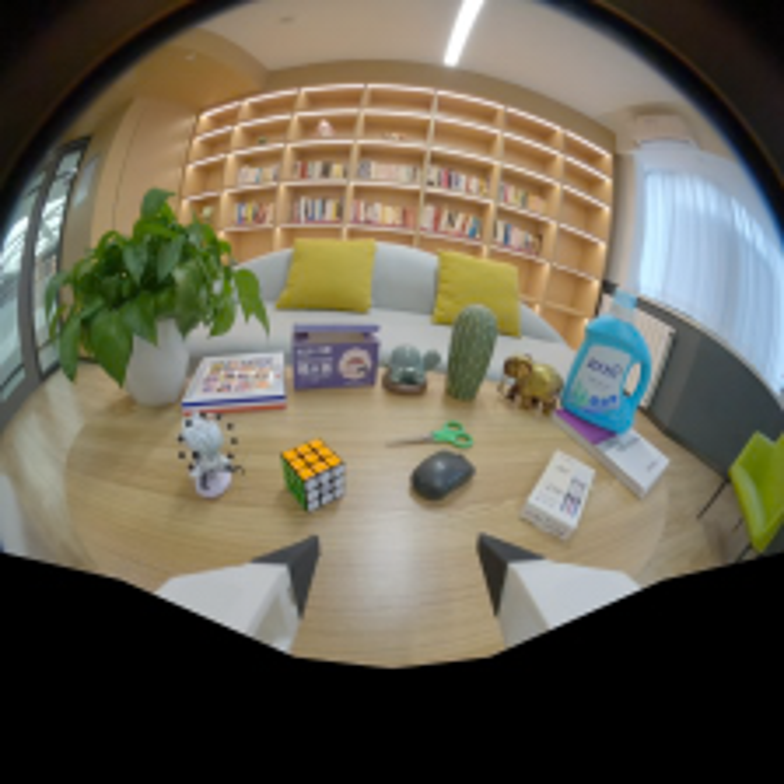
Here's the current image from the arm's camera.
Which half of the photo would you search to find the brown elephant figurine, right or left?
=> Right
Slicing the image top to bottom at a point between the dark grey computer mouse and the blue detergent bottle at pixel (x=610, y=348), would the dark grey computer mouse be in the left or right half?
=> Left
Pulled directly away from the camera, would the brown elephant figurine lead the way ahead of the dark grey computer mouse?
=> Yes
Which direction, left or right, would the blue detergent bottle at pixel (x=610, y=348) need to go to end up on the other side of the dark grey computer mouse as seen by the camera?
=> Left
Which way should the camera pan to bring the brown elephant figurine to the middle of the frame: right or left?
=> Right
